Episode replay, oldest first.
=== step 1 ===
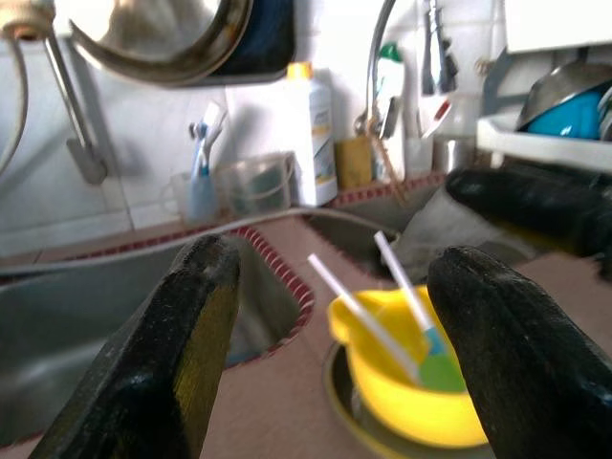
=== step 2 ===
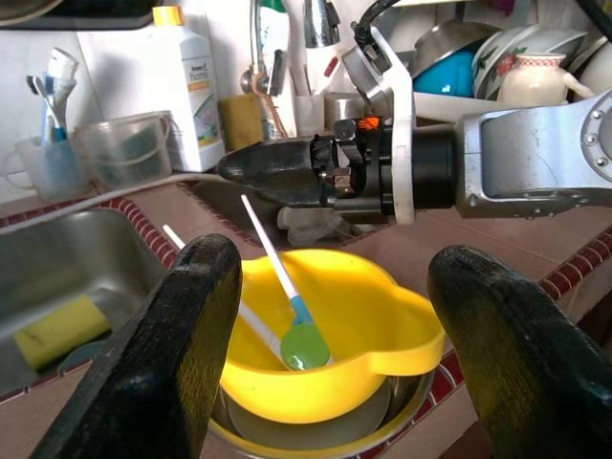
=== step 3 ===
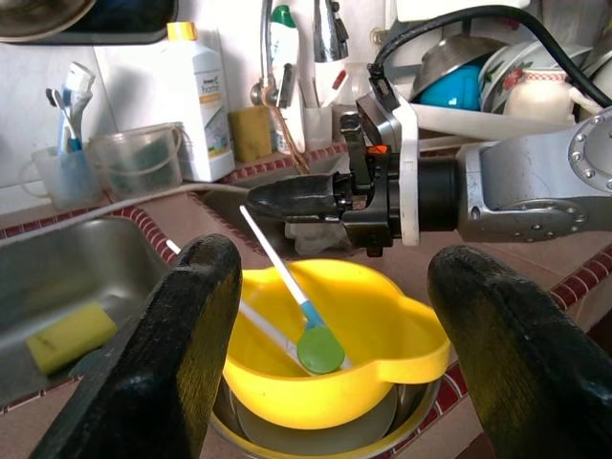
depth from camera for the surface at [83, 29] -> around 510 millimeters
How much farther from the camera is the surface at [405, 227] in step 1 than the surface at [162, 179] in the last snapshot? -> 205 millimeters
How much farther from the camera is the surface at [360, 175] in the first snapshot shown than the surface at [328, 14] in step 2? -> 215 millimeters
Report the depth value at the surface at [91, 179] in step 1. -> around 535 millimeters
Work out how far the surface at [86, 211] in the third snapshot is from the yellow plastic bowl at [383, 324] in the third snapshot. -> around 481 millimeters
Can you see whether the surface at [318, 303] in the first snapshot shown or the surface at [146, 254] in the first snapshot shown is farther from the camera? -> the surface at [146, 254] in the first snapshot shown
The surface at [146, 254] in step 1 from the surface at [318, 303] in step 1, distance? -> around 315 millimeters
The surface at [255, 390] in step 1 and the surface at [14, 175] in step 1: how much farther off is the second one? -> around 270 millimeters
